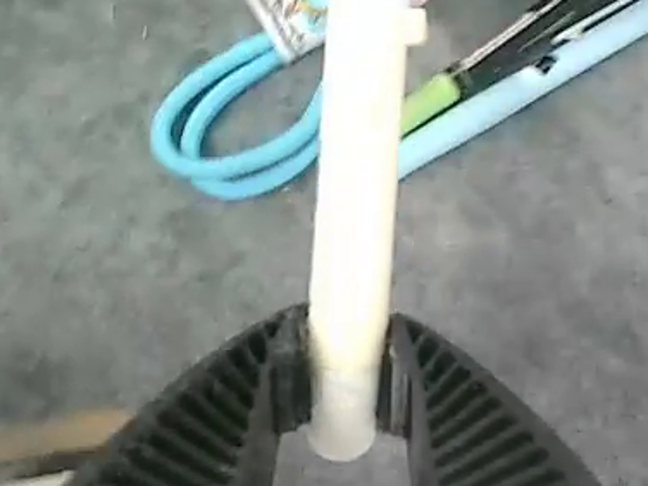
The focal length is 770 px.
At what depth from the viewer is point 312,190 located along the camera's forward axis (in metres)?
0.240

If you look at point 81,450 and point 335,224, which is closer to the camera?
point 335,224

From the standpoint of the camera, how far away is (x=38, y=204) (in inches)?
9.05

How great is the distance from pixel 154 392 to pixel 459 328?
3.75 inches

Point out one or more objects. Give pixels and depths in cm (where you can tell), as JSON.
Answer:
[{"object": "white pen", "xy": [367, 57], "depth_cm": 11.5}, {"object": "cord", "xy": [238, 128]}, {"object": "green pen", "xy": [557, 6], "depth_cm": 23.8}]

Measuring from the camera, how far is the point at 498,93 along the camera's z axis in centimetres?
23.7

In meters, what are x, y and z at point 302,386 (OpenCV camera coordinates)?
(-0.003, 0.022, 0.123)

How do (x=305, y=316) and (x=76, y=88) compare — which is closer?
(x=305, y=316)

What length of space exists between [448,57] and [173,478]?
0.180 metres

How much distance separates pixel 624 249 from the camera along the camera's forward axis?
25.6 cm

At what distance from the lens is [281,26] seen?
9.22 inches

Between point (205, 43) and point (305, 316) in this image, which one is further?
point (205, 43)

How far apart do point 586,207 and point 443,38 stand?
0.074 metres

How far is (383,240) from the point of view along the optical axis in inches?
4.88

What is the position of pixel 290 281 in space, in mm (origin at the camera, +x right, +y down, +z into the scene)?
(-10, 12, 241)

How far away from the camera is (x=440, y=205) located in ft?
0.806

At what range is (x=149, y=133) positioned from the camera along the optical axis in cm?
23.2

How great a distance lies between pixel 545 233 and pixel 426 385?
15.1cm
